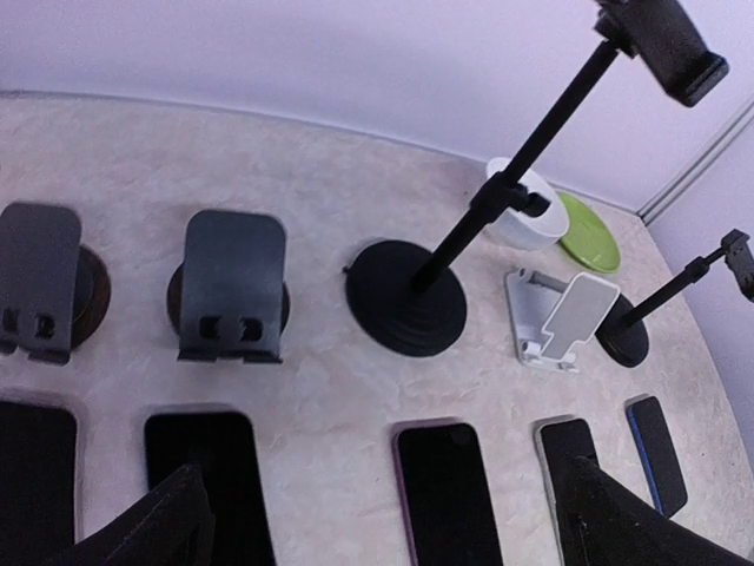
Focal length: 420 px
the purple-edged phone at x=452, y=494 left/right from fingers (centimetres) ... right 5.3
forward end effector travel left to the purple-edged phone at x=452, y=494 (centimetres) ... 11.4
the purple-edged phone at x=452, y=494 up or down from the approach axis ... down
